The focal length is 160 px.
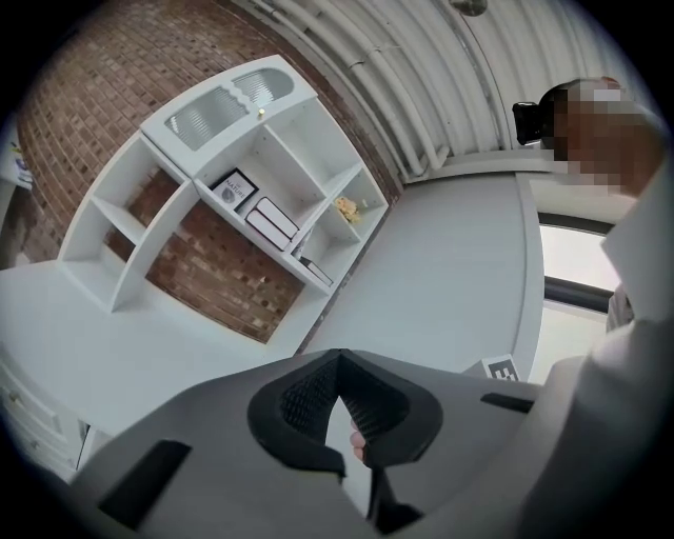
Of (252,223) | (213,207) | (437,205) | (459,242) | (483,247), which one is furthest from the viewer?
(437,205)

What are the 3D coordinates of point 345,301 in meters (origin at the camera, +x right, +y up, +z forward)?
(0.063, -0.218, 1.101)

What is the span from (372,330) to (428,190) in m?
1.349

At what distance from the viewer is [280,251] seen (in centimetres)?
56.3

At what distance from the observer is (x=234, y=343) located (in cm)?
67.6

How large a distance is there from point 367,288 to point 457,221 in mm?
793

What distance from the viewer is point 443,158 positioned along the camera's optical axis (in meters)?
1.035

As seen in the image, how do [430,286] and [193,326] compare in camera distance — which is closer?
[193,326]

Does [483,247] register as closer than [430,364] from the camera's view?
No

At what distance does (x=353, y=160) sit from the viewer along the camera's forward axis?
0.741m

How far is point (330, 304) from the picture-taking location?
3.711 ft

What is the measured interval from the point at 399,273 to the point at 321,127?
37.12 inches

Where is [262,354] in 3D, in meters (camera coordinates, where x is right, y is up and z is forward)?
(-0.410, -0.463, 0.772)

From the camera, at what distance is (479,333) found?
1.734 feet

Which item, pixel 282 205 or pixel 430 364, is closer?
pixel 430 364

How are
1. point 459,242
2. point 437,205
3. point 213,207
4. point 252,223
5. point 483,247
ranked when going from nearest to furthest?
1. point 252,223
2. point 213,207
3. point 483,247
4. point 459,242
5. point 437,205

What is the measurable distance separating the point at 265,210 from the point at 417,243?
3.151 feet

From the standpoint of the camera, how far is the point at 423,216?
1.128 metres

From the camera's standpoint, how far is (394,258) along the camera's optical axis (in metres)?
1.071

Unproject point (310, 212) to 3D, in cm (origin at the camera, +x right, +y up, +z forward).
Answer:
(-11.6, 25.6, 65.9)

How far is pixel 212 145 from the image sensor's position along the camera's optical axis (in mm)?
338

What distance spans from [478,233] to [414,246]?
0.427 meters

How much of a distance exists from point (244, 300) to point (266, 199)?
564 mm
